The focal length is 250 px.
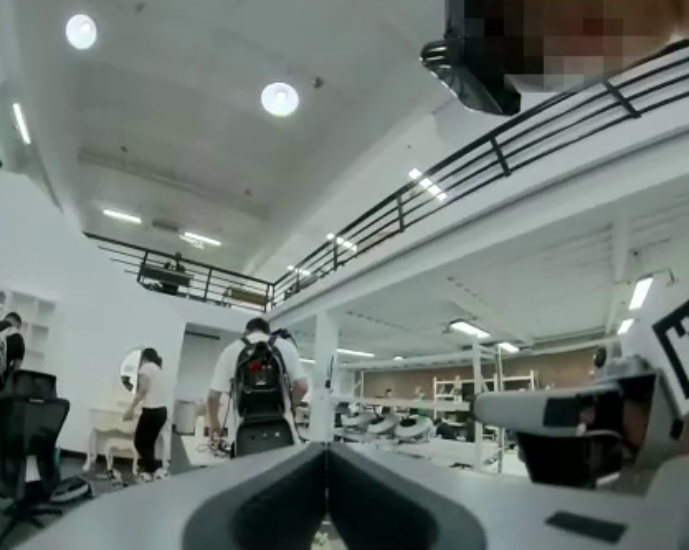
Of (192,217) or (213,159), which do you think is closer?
(213,159)

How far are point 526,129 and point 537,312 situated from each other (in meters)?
3.259

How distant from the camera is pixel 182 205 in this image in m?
6.375

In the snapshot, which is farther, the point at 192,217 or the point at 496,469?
the point at 192,217

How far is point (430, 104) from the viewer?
10.946 feet

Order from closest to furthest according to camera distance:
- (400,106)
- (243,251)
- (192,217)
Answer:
1. (400,106)
2. (192,217)
3. (243,251)

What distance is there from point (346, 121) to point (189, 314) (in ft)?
15.631

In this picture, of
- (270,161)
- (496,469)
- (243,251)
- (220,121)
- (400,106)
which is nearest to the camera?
(496,469)

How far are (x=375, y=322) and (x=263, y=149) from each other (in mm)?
4412

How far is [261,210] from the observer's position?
692.7cm

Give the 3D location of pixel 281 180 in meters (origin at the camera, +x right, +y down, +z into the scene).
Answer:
(-1.515, -2.367, 6.043)

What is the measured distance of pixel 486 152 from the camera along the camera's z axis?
242.0 cm

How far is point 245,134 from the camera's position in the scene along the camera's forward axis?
4811 mm

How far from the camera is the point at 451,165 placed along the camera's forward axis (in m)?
2.881

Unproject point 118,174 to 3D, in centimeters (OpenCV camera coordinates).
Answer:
(-566.8, -287.4, 494.2)

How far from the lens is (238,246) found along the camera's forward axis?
8360 millimetres

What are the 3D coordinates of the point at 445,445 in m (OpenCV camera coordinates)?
(1.030, 1.628, 2.014)

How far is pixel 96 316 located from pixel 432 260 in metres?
4.033

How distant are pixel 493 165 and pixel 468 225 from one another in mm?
799

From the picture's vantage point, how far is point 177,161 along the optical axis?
5.090 metres

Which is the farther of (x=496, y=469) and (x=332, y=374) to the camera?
(x=332, y=374)

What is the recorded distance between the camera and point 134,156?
4.667 metres

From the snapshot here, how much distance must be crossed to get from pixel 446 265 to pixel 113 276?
405.5 centimetres
